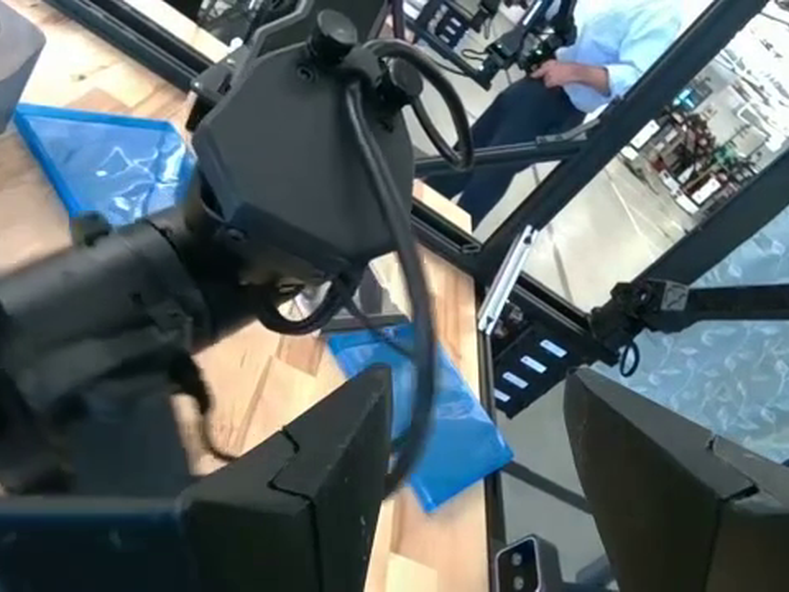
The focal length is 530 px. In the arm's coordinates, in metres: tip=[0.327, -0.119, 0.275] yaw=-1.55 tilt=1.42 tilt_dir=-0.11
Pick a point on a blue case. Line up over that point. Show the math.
Blue case: at (467, 453)
Spot straight below the gripper: below the image
Error right in the image: about 0.210 m
Error up in the image: about 0.279 m
Image right, in the arm's axes = (cos(yaw), sin(yaw)) = (cos(-1.55), sin(-1.55)) = (0.021, -1.000)
Image up, in the arm's axes = (-sin(yaw), cos(yaw)) = (1.000, 0.021)
Move = error right * image right + error up * image up = 0.210 * (0.021, -1.000) + 0.279 * (1.000, 0.021) = (0.283, -0.204) m
Target = tip + move = (0.327, -0.119) + (0.283, -0.204) = (0.610, -0.323) m
Length of the move = sqrt(0.283^2 + (-0.204)^2) = 0.349 m
Lined up already (within 0.02 m)? 0.349 >= 0.02, so no
